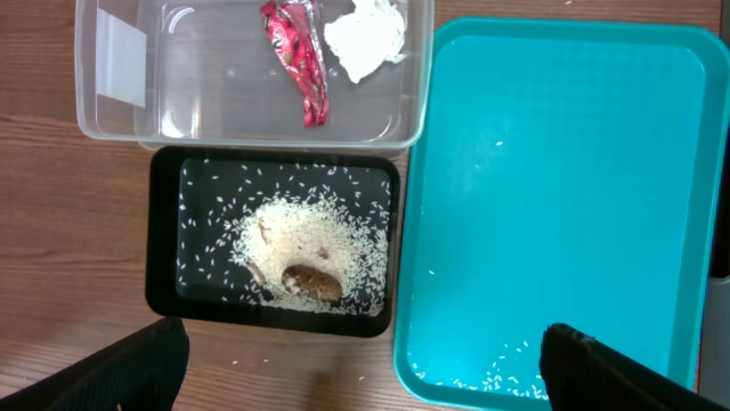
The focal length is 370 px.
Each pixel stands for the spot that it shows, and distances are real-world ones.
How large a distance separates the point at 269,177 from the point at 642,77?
1.341ft

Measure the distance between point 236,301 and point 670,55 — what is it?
53.4cm

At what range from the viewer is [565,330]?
87 millimetres

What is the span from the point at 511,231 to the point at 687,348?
21.3 cm

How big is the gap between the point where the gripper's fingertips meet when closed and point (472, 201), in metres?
0.329

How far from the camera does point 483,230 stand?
1.315ft

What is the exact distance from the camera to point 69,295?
454mm

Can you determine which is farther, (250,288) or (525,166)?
(250,288)

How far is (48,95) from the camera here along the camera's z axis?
447mm

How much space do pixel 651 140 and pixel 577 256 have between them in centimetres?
14.0

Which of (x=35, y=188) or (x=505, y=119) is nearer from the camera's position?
(x=505, y=119)

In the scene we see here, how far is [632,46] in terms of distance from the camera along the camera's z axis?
37.7 cm

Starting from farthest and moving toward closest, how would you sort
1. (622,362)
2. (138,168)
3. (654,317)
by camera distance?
(138,168)
(654,317)
(622,362)

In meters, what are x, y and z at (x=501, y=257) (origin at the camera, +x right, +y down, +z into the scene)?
(0.146, 0.055, 0.400)

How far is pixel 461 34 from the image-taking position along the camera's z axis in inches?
15.42

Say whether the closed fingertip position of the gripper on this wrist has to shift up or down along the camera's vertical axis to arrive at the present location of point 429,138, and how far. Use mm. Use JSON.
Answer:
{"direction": "up", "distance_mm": 107}

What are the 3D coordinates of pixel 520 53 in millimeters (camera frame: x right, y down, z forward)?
(163, -162, 389)

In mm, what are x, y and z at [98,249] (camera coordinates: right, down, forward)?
(-326, 52, 448)

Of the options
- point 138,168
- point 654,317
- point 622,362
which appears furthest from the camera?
point 138,168

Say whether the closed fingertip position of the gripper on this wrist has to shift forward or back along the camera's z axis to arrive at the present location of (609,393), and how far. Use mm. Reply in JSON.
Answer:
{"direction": "back", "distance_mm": 25}

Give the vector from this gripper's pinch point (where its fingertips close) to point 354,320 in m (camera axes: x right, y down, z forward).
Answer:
(-0.012, 0.094, 0.321)

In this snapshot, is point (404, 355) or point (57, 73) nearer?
point (404, 355)

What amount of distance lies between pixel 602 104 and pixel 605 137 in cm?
3.4

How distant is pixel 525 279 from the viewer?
1.307ft

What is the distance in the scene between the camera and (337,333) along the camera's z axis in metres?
0.396

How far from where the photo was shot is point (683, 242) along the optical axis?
0.381m

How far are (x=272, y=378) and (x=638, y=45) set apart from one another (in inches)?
21.15
